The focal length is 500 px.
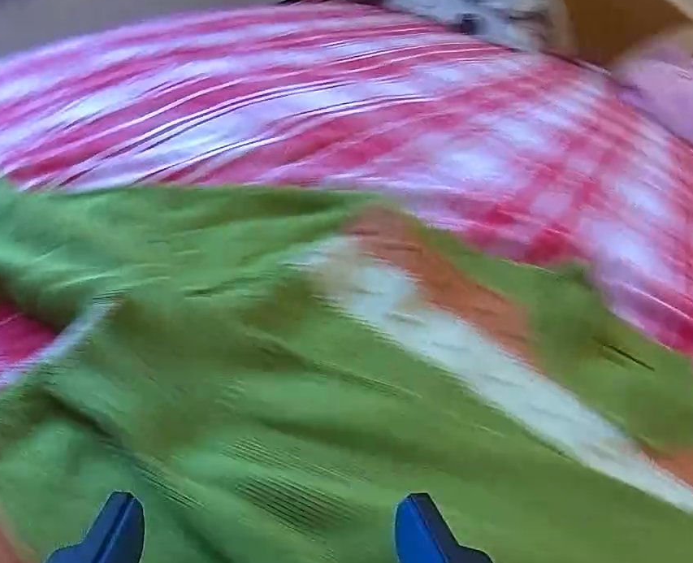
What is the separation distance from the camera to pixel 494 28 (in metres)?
1.24

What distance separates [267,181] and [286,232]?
0.225 ft

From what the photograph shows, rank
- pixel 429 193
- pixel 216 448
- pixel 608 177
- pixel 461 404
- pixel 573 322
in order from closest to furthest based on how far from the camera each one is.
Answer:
pixel 216 448
pixel 461 404
pixel 573 322
pixel 429 193
pixel 608 177

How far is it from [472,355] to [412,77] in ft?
1.75

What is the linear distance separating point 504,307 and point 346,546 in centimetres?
17.3

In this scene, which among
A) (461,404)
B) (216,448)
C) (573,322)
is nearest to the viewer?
(216,448)

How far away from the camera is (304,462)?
167mm

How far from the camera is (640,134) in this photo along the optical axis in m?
0.79

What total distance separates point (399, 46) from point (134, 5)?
3.855 feet

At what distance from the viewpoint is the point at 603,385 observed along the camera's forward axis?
0.24 m

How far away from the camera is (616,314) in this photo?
29.9cm

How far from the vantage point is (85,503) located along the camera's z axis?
0.458 feet

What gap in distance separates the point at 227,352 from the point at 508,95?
664mm

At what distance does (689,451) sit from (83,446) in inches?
11.65

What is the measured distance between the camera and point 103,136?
0.39 m

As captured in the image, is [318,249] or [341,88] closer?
[318,249]

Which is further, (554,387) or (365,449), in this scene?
(554,387)

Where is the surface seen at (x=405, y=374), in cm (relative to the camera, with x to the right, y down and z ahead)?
(2.6, 4.0, 21.6)

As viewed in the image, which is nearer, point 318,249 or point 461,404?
point 461,404

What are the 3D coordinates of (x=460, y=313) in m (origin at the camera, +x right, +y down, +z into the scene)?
(0.060, 0.016, 0.261)

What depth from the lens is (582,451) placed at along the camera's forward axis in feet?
0.65

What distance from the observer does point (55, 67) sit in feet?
1.86

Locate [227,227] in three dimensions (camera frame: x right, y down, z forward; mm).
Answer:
(-69, -33, 291)
